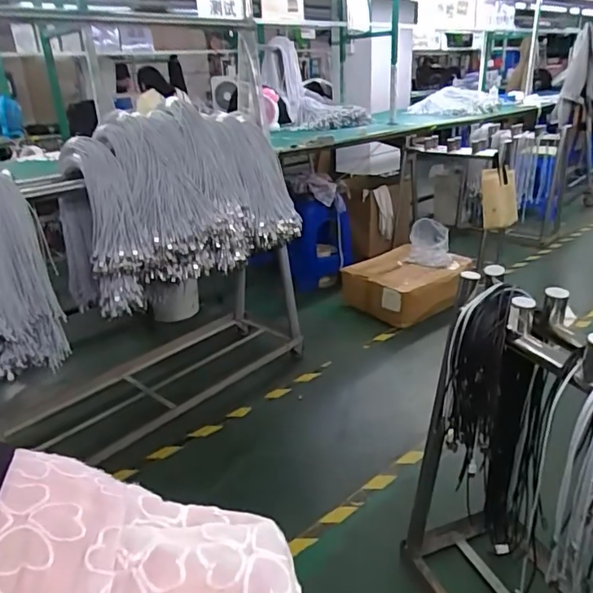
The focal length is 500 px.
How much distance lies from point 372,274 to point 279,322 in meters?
0.598

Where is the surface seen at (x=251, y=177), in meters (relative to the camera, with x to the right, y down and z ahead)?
(-0.154, -0.407, 1.723)

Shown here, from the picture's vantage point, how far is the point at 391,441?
71.09 inches

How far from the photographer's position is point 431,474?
47.07 inches

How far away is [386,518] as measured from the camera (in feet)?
4.654

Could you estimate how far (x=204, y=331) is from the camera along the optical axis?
2373 millimetres

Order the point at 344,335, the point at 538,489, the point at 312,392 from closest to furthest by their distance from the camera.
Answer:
the point at 538,489
the point at 312,392
the point at 344,335

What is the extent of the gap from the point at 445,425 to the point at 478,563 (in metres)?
0.443

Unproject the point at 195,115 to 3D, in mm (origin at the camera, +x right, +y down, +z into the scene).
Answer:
(-332, -593, 1651)

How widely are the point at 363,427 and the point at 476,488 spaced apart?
0.571m

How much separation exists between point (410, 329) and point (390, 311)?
0.454 feet

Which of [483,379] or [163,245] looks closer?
[483,379]

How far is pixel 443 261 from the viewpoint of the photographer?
2.576 meters

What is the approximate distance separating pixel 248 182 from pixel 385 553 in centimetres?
119.8

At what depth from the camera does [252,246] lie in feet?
5.845

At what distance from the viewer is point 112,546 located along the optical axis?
0.163 meters

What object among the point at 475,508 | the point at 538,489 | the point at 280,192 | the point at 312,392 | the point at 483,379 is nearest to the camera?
the point at 538,489

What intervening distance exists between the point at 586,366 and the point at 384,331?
160.0cm

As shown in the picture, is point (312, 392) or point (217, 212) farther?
point (312, 392)

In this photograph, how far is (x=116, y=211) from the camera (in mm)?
1470

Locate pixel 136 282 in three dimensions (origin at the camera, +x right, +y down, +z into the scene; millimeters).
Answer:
(-485, -43, 1529)

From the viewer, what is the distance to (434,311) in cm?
236.2

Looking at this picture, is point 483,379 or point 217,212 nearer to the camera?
point 483,379
